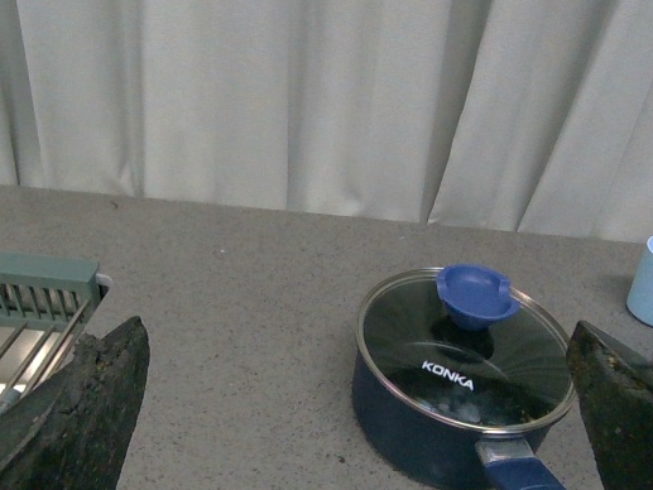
straight-line distance the pot at pixel (409,432) to the surface at (478,130): 40.1cm
straight-line distance the surface at (162,368) to the surface at (363,37): 41.9cm
straight-line distance the surface at (558,173) to the surface at (217,485): 54.2cm
straight-line distance the surface at (649,489) to the surface at (171,278): 53.8cm
range to the pot at pixel (409,432): 35.5cm
